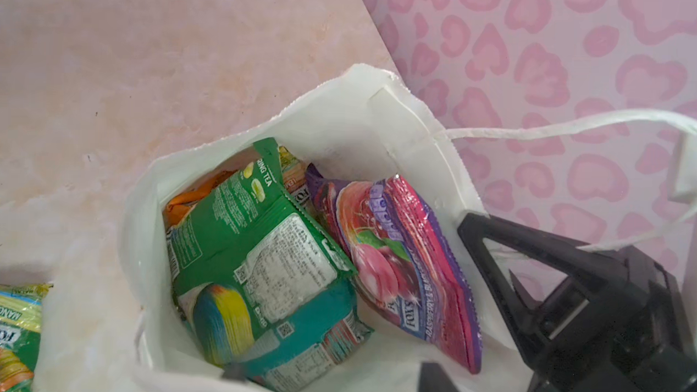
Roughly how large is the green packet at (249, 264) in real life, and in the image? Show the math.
Actual size ≈ 17.3 cm
Edge pixels: (207, 196), (318, 376)
Apparent size = √((318 - 207)² + (376 - 196)²) = 211 px
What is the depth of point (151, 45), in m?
0.444
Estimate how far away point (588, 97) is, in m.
0.478
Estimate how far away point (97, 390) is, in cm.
32.9
